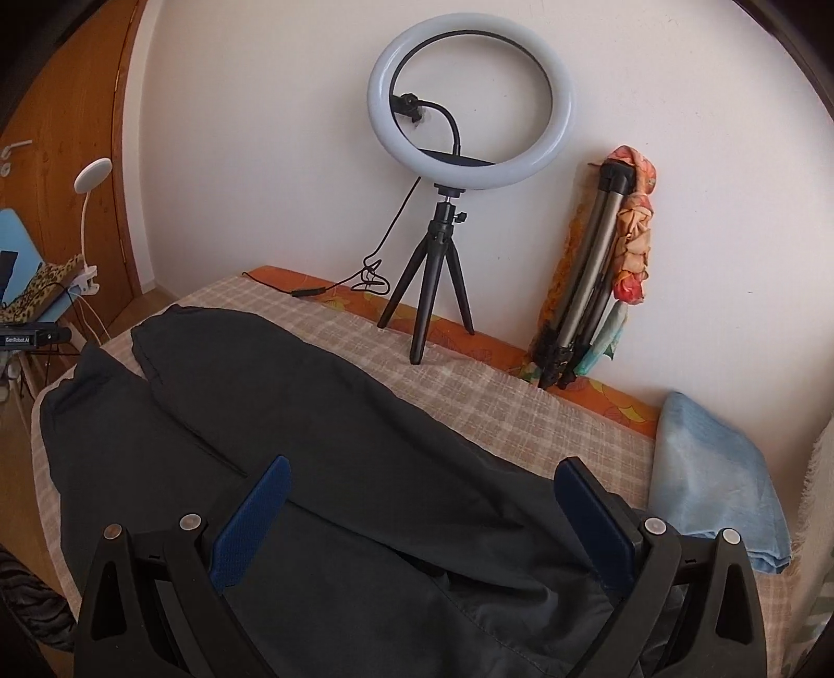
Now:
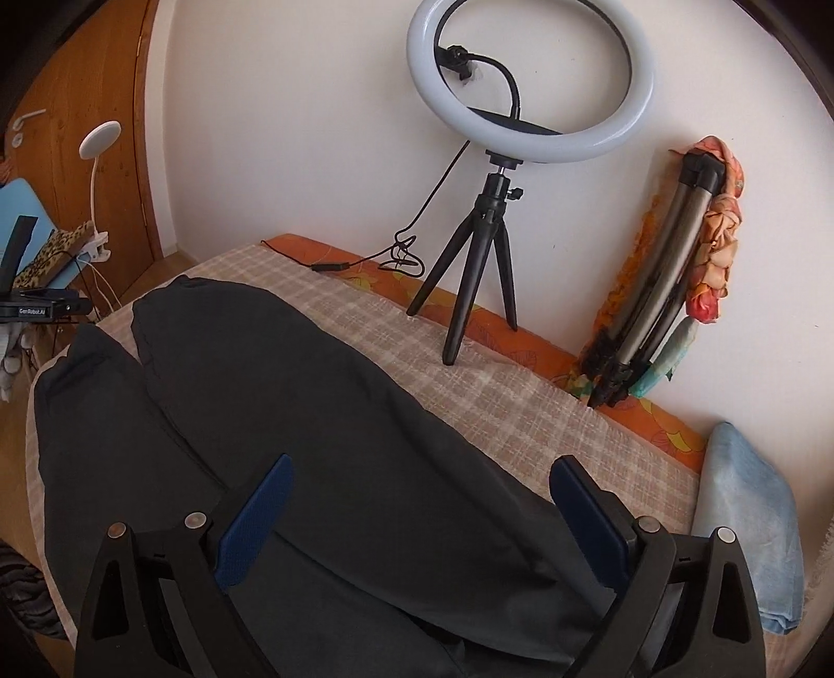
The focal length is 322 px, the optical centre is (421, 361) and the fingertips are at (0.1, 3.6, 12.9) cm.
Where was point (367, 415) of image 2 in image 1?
[351, 405]
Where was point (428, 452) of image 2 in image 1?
[405, 431]
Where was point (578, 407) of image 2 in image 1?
[530, 389]
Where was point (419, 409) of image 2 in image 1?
[395, 399]
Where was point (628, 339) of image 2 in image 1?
[565, 326]
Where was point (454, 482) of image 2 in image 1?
[426, 449]
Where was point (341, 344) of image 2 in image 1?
[325, 353]
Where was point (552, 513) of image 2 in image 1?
[512, 469]
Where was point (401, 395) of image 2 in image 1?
[379, 390]
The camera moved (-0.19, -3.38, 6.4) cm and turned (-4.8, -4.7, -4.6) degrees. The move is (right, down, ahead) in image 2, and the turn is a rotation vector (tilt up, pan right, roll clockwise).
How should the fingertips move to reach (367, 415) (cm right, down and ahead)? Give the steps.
Match in image 1: (351, 405)
Lens distortion: small
Without the rotation = (351, 405) rotated by (4.8, 4.7, 4.6) degrees = (376, 373)
Parallax in y = 373 - 415 = -42 px
Pixels from centre = 373 - 361 = 12 px
Depth = (focal length × move down - pixels from centre × move ahead) / parallax = (322 × (-3.38) - 12 × 6.4) / (-42) = (-1088.36 - 76.8) / (-42) = -1165.16 / (-42) = 27.7 cm
Right of the camera ≈ -4.8 cm
Down from the camera ≈ 4.8 cm
From the fingertips = (right, down, depth) - fingertips = (-4.8, 4.8, 27.7) - (0.1, 3.6, 12.9) = (-4.9, 1.2, 14.8) cm
Is that point where the fingertips would close? no
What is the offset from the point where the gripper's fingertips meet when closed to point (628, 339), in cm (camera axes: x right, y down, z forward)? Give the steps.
Match in image 1: (565, 326)
Lens distortion: noticeable, but triangulation still works here
Without the rotation = (565, 326) rotated by (4.8, 4.7, 4.6) degrees = (604, 310)
Parallax in y = 310 - 339 = -29 px
Pixels from centre = 310 - 361 = -51 px
Depth = (focal length × move down - pixels from centre × move ahead) / parallax = (322 × (-3.38) - (-51) × 6.4) / (-29) = (-1088.36 - (-326.4)) / (-29) = -761.96 / (-29) = 26.3 cm
Right of the camera ≈ 20.0 cm
Down from the camera ≈ -2.1 cm
From the fingertips = (right, down, depth) - fingertips = (20.0, -2.1, 26.3) - (0.1, 3.6, 12.9) = (19.9, -5.7, 13.4) cm
Is that point where the fingertips would close? no
